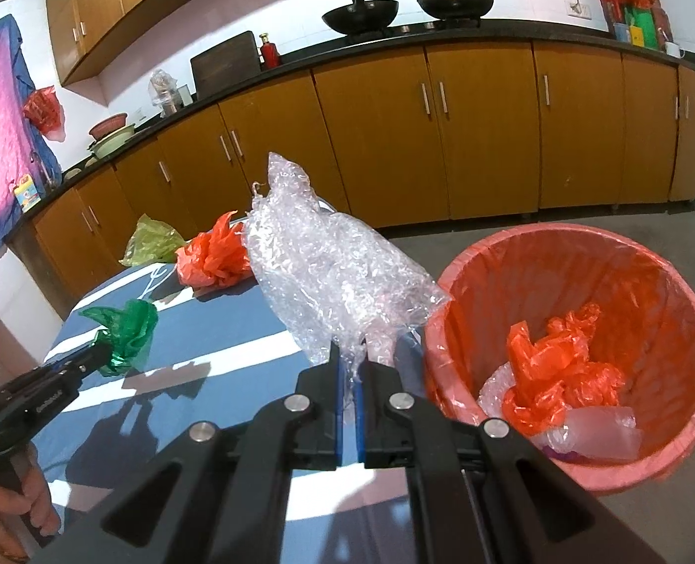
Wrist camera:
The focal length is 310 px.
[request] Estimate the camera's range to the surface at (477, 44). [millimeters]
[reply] Close to 683 millimeters.
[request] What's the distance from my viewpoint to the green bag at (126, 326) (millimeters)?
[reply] The camera is 187 millimeters from the green bag at (126, 326).
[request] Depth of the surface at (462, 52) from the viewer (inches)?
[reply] About 28.1 inches.
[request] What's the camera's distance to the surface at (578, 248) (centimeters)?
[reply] Approximately 27.1 centimeters.
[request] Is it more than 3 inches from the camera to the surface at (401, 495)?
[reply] Yes
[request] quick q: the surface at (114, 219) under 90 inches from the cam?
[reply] Yes
